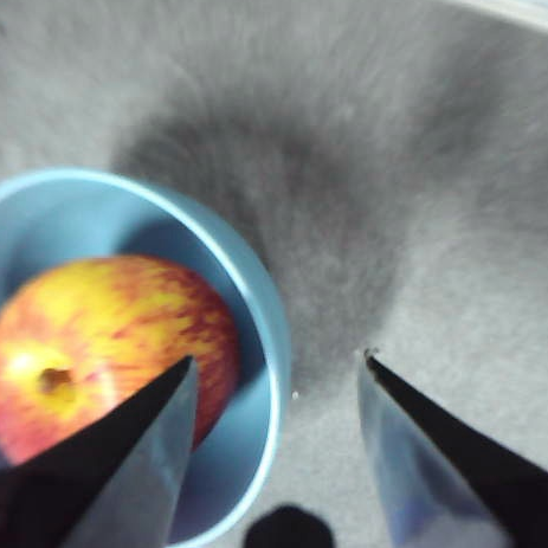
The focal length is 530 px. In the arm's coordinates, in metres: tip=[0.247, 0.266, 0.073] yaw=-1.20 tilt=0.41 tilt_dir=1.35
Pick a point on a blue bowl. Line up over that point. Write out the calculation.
Blue bowl: at (262, 295)
Spot straight below the gripper: (289, 361)
Offset right in the image ≈ -0.012 m
Offset up in the image ≈ 0.015 m
Image right, in the arm's axes = (cos(yaw), sin(yaw)) = (cos(-1.20), sin(-1.20)) = (0.362, -0.932)
Image up, in the arm's axes = (-sin(yaw), cos(yaw)) = (0.932, 0.362)
Move = offset right · image right + offset up · image up = -0.012 · (0.362, -0.932) + 0.015 · (0.932, 0.362) = (0.010, 0.017) m
Goal = tip + move = (0.247, 0.266) + (0.010, 0.017) = (0.257, 0.283) m
Length of the move = √(0.010² + 0.017²) = 0.01972 m
Already lined up (within 0.02 m)? 0.01972 < 0.02, so yes
